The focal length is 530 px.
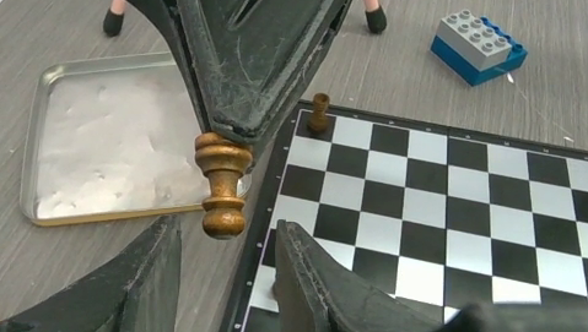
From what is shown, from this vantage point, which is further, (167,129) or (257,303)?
(167,129)

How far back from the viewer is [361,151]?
45.2cm

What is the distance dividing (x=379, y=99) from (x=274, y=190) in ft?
0.520

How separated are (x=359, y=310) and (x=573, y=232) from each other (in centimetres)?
39.0

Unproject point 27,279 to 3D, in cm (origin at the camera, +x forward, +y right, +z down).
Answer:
(37.2, -19.6, 8.4)

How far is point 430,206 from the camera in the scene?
0.423 m

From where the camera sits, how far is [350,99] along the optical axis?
51.4cm

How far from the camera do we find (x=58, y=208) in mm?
411

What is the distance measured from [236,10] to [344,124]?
0.321 metres

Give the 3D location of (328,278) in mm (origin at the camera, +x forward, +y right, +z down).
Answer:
(100, 6, 21)

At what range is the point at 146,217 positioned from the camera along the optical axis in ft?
1.358

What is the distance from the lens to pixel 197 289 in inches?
14.96

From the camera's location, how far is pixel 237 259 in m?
0.397

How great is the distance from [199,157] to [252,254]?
0.254 m

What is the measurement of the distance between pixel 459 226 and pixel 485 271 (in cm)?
3.8

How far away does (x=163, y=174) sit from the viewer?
1.440 ft

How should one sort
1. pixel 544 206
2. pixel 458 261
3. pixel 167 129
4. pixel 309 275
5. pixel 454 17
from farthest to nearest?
1. pixel 454 17
2. pixel 167 129
3. pixel 544 206
4. pixel 458 261
5. pixel 309 275

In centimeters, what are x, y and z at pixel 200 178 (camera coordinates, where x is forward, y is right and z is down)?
(43.9, -7.9, 1.0)

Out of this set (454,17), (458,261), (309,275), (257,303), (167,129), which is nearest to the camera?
(309,275)

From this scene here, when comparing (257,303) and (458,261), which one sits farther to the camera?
(458,261)

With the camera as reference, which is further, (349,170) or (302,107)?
(302,107)

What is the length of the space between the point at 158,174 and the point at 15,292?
14.3cm

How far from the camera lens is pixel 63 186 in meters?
0.424
